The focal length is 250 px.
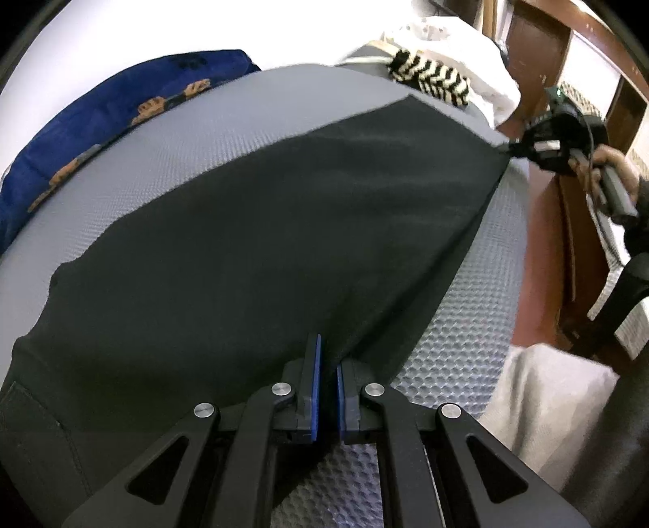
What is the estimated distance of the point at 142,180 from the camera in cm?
20.3

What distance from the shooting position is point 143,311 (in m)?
0.122

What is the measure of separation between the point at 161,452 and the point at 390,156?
26.1 cm

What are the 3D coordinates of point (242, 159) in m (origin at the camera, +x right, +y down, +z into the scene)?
(-0.071, -0.098, 0.190)

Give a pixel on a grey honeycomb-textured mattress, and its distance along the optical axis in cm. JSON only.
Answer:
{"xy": [210, 133], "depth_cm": 25.1}

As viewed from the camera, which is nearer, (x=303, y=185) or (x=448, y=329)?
(x=448, y=329)

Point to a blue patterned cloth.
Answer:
(122, 105)

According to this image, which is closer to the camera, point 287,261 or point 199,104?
point 287,261

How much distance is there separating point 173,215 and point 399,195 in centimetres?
17.6

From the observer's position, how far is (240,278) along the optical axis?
0.140 m

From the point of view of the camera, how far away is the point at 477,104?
0.575 metres

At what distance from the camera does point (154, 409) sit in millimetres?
96

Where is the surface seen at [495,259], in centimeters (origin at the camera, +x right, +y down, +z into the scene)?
(14.0, -1.2, 17.1)

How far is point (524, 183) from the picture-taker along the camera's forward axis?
253 millimetres

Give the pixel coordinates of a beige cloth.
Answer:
(539, 406)

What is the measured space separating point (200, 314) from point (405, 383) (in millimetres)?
119

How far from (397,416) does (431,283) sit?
109 mm

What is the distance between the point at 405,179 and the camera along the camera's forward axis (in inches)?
7.87

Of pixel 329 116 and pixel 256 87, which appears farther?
pixel 256 87

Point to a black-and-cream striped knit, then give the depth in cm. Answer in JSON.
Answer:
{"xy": [430, 77], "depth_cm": 51.6}

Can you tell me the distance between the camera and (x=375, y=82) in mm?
413
